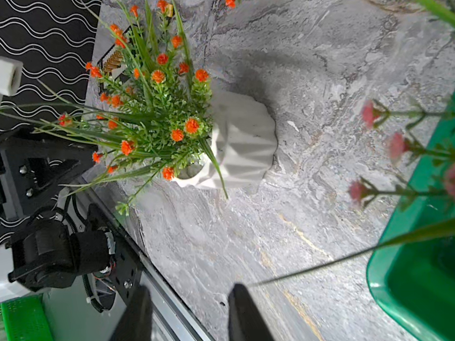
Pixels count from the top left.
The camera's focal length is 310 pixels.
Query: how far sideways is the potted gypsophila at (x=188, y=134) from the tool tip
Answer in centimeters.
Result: left: 0.5 cm
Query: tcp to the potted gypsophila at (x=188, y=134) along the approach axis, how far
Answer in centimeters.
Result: 12.7 cm
